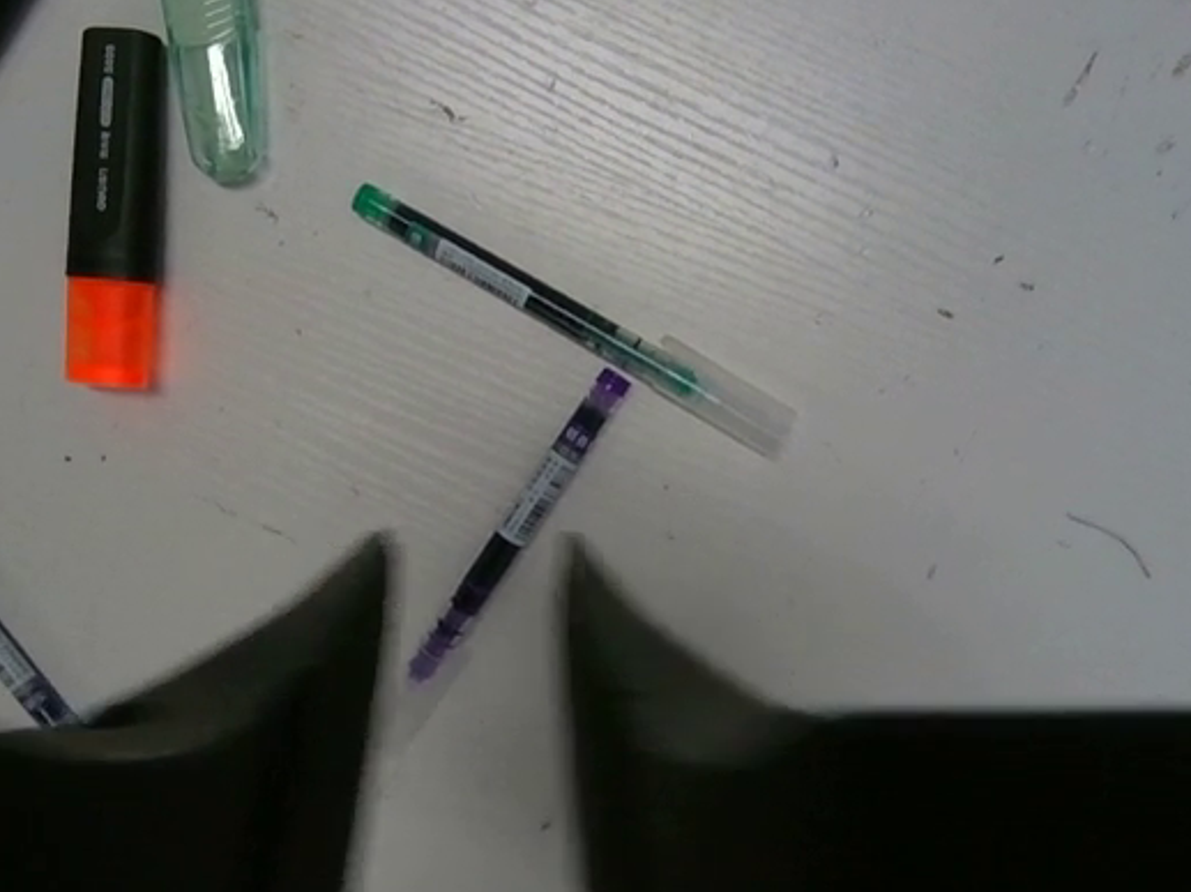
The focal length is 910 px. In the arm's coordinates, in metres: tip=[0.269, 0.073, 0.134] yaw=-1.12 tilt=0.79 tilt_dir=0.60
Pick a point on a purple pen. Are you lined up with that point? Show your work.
Purple pen: pixel (540, 496)
Where the gripper would land if lowered vertically: (551, 463)
Gap right in the image ~ -0.003 m
Gap up in the image ~ -0.010 m
Image right, in the arm's axes = (cos(yaw), sin(yaw)) = (cos(-1.12), sin(-1.12)) = (0.436, -0.900)
Image up, in the arm's axes = (-sin(yaw), cos(yaw)) = (0.900, 0.436)
Move = gap right * image right + gap up * image up = -0.003 * (0.436, -0.900) + (-0.010) * (0.900, 0.436) = (-0.010, -0.002) m
Goal = tip + move = (0.269, 0.073) + (-0.010, -0.002) = (0.259, 0.071) m
Distance to move = sqrt((-0.010)**2 + (-0.002)**2) = 0.010 m
Lined up (within 0.02 m)? 0.010 < 0.02, so yes
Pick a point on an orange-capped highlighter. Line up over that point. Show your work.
Orange-capped highlighter: pixel (114, 243)
Where the gripper would land if lowered vertically: (551, 463)
Gap right in the image ~ -0.129 m
Gap up in the image ~ 0.064 m
Image right, in the arm's axes = (cos(yaw), sin(yaw)) = (cos(-1.12), sin(-1.12)) = (0.436, -0.900)
Image up, in the arm's axes = (-sin(yaw), cos(yaw)) = (0.900, 0.436)
Move = gap right * image right + gap up * image up = -0.129 * (0.436, -0.900) + 0.064 * (0.900, 0.436) = (0.001, 0.144) m
Goal = tip + move = (0.269, 0.073) + (0.001, 0.144) = (0.270, 0.217) m
Distance to move = sqrt(0.001**2 + 0.144**2) = 0.144 m
Lined up to begin with (within 0.02 m)? 0.144 >= 0.02, so no
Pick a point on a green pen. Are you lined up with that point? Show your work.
Green pen: pixel (687, 379)
Where the gripper would land if lowered vertically: (551, 463)
Gap right in the image ~ 0.039 m
Gap up in the image ~ 0.026 m
Image right, in the arm's axes = (cos(yaw), sin(yaw)) = (cos(-1.12), sin(-1.12)) = (0.436, -0.900)
Image up, in the arm's axes = (-sin(yaw), cos(yaw)) = (0.900, 0.436)
Move = gap right * image right + gap up * image up = 0.039 * (0.436, -0.900) + 0.026 * (0.900, 0.436) = (0.040, -0.024) m
Goal = tip + move = (0.269, 0.073) + (0.040, -0.024) = (0.309, 0.049) m
Distance to move = sqrt(0.040**2 + (-0.024)**2) = 0.047 m
Lined up (within 0.02 m)? 0.047 >= 0.02, so no
